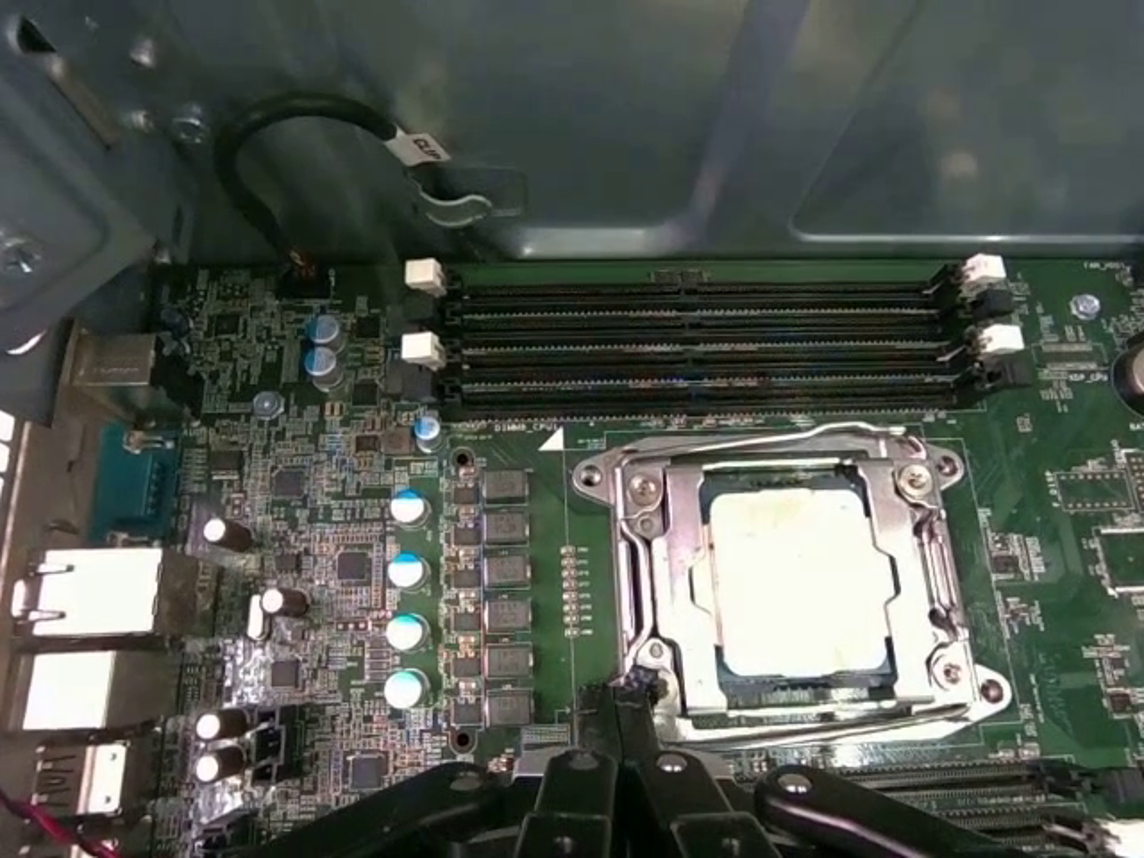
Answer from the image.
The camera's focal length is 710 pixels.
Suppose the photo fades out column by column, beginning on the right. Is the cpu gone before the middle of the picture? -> yes
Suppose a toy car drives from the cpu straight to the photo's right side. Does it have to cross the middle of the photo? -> no
